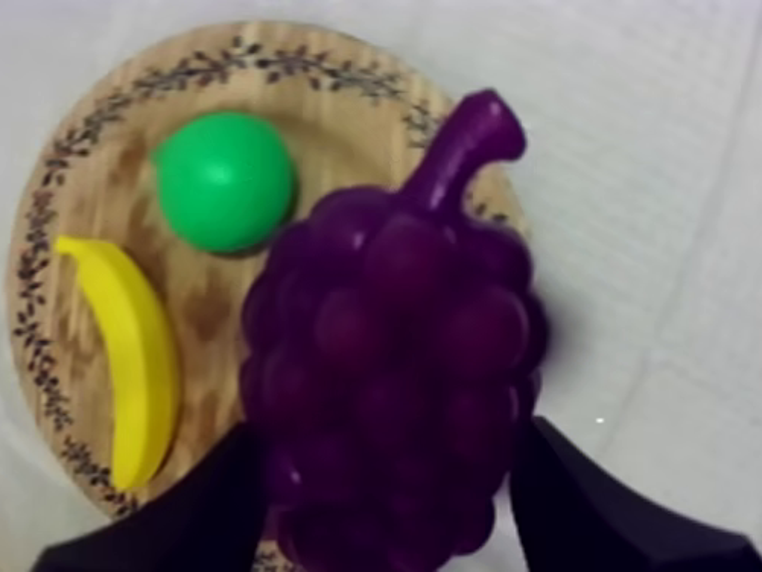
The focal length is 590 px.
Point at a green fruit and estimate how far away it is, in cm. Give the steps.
Pixel: (225, 180)
Endpoints: (156, 194), (295, 173)
Apparent span = sqrt((295 - 156)**2 + (194 - 173)**2) = 141 px
Physical span ~ 6.8 cm
Distance = focal length * physical span / apparent span = 590 * 6.8 / 141 = 28.5 cm
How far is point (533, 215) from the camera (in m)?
0.30
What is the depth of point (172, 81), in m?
0.32
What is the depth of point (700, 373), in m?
0.28
